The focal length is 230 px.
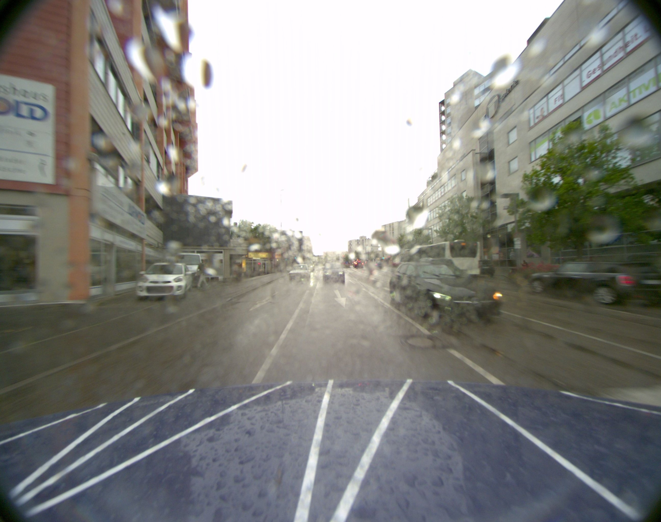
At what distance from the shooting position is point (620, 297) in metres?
6.98

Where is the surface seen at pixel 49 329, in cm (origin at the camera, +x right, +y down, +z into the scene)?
(-677, 158, 556)

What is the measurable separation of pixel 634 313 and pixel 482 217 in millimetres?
29451

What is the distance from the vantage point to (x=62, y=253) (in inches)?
276

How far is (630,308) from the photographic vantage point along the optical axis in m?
6.74

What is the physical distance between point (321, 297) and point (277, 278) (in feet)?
42.5

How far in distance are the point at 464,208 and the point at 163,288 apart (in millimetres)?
35818

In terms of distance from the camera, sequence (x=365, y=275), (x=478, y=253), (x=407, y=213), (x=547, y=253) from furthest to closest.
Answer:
(x=407, y=213) → (x=547, y=253) → (x=365, y=275) → (x=478, y=253)

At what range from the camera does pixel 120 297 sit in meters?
10.3

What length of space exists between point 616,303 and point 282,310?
10.5 metres

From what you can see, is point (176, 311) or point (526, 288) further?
point (526, 288)

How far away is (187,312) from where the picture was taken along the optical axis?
799cm

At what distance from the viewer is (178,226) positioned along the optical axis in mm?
20681

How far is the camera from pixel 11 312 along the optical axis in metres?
6.50

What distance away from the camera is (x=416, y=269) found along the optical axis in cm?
705

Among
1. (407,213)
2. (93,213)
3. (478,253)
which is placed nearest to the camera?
(93,213)

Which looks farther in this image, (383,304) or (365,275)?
(365,275)

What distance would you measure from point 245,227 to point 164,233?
57.3 m

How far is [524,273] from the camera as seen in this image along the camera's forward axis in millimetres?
14666

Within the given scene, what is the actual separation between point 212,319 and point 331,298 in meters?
4.76

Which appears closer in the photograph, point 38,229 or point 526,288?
point 38,229

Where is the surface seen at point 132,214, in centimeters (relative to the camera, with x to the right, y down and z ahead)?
(-992, -246, 1157)

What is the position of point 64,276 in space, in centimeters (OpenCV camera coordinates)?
(-809, 40, 701)
